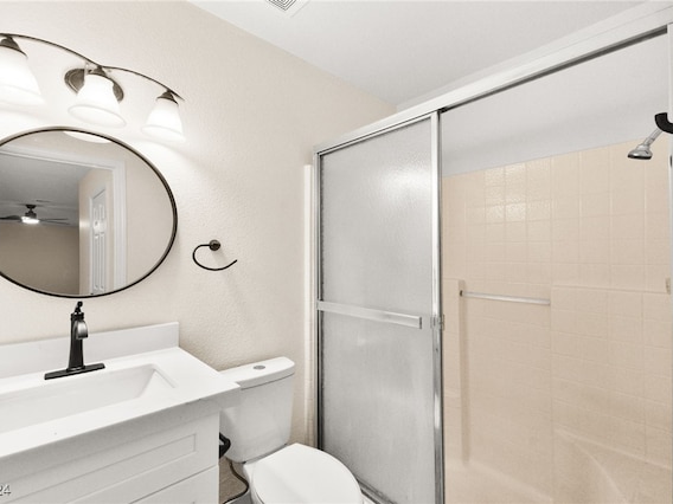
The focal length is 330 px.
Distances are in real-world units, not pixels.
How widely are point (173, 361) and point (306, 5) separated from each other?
1.58 meters

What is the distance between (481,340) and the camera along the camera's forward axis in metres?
2.07

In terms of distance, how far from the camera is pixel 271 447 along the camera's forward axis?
145cm

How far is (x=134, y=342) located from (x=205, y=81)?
115 centimetres

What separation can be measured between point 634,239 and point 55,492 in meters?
2.26

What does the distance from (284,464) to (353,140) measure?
4.83 feet

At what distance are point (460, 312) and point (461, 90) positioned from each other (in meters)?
1.37

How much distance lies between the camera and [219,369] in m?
1.48

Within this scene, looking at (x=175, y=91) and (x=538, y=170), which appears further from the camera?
(x=538, y=170)

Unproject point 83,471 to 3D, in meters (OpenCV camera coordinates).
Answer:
(-0.56, 0.49, 0.71)

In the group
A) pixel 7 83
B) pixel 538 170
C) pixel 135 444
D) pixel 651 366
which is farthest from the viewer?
pixel 538 170

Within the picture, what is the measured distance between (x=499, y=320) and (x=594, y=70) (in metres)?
1.37

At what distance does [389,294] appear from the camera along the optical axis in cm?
148

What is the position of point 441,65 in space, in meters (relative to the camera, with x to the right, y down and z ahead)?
(0.60, -1.07, 1.94)

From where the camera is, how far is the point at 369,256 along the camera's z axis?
156 centimetres

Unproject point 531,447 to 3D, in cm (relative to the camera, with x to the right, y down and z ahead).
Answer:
(106, 107, 186)

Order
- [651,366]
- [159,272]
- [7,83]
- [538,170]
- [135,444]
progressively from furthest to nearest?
[538,170] > [651,366] > [159,272] > [7,83] > [135,444]

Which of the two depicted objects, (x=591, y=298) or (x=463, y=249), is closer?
(x=591, y=298)

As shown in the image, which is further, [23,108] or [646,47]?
[646,47]

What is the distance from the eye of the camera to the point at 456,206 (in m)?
2.22

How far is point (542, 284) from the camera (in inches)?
73.6

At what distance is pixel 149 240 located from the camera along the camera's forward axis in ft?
4.22

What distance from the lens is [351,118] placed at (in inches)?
83.7
